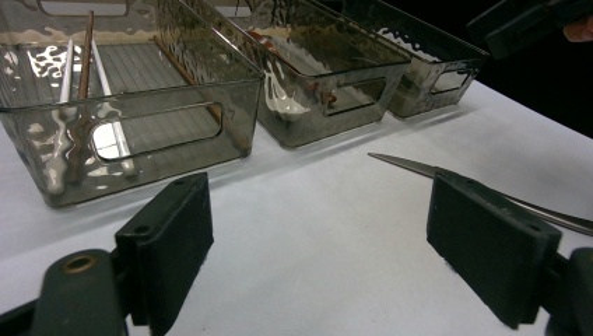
**Tell me the distance between the camera and the spot at (x=312, y=266). Answer in a sentence.**
The spot at (x=312, y=266) is at a depth of 203mm.

**From where this photo was taken, how far away is the knife at (x=411, y=167)? Answer in a sentence.**
The camera is separated from the knife at (x=411, y=167) by 309mm.

**The spot at (x=190, y=318) is less than 400mm from camera, true?**
yes

**Between the spot at (x=431, y=28) and the spot at (x=86, y=237), which is at greater depth? Answer in a sentence.**
Measured from the camera, the farther of the spot at (x=431, y=28) and the spot at (x=86, y=237) is the spot at (x=431, y=28).

**What depth would a depth sensor at the camera report for the spot at (x=569, y=181)? Answer in a sentence.**
The range from the camera to the spot at (x=569, y=181) is 358mm.

**Distance between the knife at (x=411, y=167) and the spot at (x=431, y=28) please
Answer in a sentence.**
distance from the knife at (x=411, y=167) to the spot at (x=431, y=28) is roughly 280mm

**The spot at (x=294, y=171) — depth? Answer in a sentence.**
The spot at (x=294, y=171) is at a depth of 270mm.

